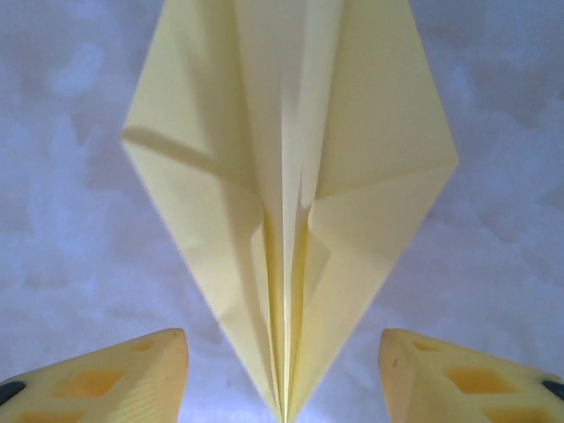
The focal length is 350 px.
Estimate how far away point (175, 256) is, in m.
0.146
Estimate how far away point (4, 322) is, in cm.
14.7
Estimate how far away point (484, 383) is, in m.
0.071
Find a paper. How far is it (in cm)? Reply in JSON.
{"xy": [288, 143], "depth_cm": 12.1}
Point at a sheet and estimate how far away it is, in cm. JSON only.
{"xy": [94, 277], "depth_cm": 14.6}
